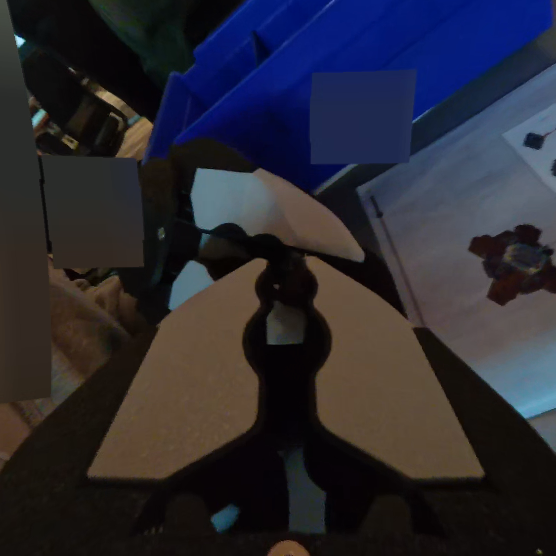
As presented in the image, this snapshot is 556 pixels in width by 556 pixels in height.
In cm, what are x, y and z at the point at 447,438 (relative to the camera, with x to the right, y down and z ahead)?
(3.0, 2.8, 6.7)

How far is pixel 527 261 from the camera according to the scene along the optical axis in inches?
7.63

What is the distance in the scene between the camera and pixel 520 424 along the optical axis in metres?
0.07

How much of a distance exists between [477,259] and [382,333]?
0.15 meters

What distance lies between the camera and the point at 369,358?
0.278ft

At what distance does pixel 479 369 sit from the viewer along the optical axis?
0.587 feet

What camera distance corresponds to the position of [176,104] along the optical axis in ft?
1.32

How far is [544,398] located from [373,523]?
0.462 feet

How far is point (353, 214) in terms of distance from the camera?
11.58 inches

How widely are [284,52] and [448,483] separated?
0.836ft

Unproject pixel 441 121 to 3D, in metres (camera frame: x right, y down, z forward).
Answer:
(0.119, -0.113, 0.290)

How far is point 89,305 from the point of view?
275 millimetres

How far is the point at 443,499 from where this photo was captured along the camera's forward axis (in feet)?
0.19

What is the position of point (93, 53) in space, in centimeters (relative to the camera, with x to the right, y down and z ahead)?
(-37.9, -46.1, 85.7)

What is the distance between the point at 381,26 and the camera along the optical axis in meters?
0.25
